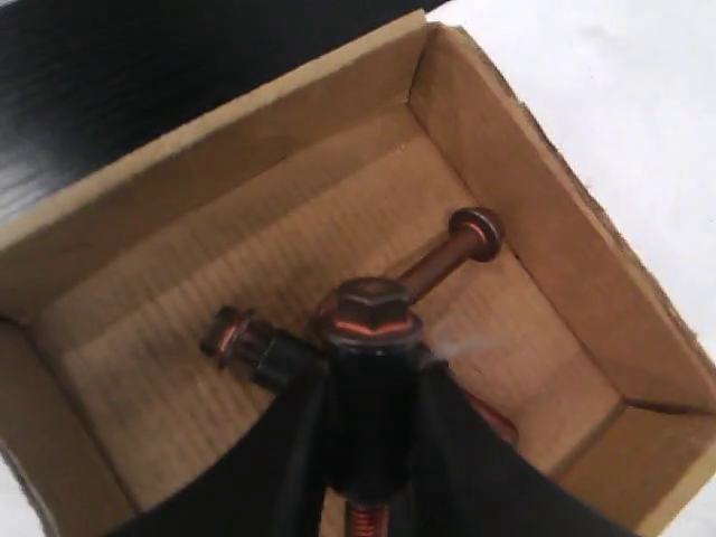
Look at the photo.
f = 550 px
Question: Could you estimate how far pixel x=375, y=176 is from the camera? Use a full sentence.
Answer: The distance from the camera to pixel x=375, y=176 comes out to 7.7 inches.

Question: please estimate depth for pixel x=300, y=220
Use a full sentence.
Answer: From the viewpoint of this photo, pixel x=300, y=220 is 7.4 inches away.

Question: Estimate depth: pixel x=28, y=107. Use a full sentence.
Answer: From the viewpoint of this photo, pixel x=28, y=107 is 7.2 inches away.

